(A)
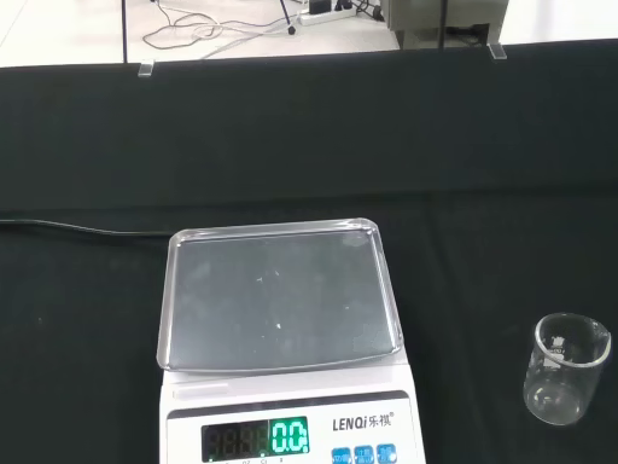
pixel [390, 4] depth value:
7 ft.
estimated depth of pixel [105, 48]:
8 ft.
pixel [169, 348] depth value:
2 ft.
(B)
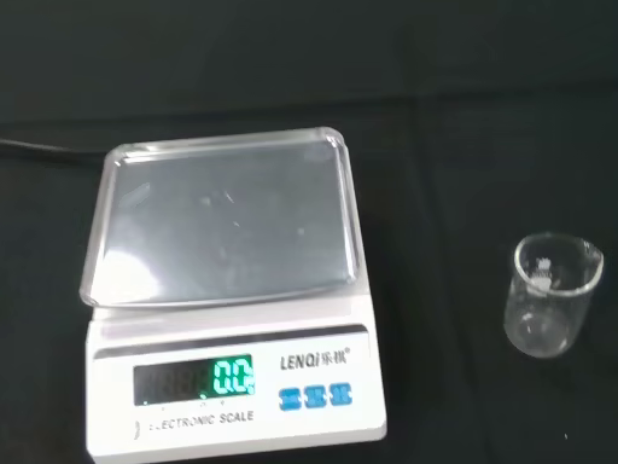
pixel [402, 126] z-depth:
2 ft.
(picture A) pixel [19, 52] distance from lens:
8 ft.
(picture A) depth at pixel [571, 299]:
2 ft.
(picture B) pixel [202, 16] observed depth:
3 ft.
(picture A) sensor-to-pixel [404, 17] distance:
7 ft.
